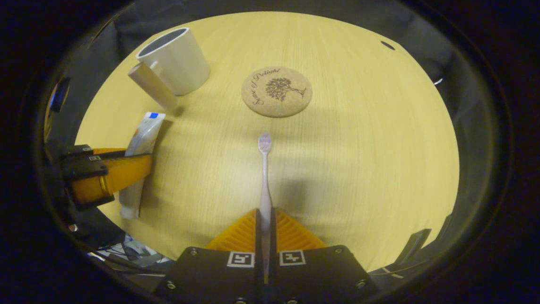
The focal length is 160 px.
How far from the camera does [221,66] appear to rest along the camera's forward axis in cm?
17.5

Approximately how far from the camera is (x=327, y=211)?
0.128 meters

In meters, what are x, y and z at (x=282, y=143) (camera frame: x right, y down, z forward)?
(0.012, -0.010, 0.146)

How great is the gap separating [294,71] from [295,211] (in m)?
0.180

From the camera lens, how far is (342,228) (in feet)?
0.403

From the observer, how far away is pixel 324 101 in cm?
15.7

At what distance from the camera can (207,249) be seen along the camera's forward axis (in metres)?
0.065

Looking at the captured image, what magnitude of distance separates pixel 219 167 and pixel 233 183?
2.2cm

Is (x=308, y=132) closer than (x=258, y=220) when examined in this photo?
No

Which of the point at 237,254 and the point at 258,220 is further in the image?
the point at 258,220

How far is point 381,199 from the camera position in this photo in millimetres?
128

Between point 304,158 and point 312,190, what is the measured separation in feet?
0.113

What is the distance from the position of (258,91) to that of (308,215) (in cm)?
15.4

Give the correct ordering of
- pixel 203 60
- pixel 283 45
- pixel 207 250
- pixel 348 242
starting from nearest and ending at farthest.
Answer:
pixel 207 250 → pixel 348 242 → pixel 203 60 → pixel 283 45

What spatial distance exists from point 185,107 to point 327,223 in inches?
8.50

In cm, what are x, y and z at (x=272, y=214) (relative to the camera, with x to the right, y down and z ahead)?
(0.3, 6.2, 12.4)

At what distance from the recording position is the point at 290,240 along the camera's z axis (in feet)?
0.284

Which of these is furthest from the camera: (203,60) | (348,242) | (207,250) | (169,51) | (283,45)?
(283,45)

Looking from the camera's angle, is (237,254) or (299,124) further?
(299,124)

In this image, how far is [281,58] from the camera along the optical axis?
0.177m

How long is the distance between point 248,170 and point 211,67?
0.175 metres

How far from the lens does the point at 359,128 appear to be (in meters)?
0.148

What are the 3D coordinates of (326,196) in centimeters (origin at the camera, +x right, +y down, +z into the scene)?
(5.4, 4.8, 13.2)
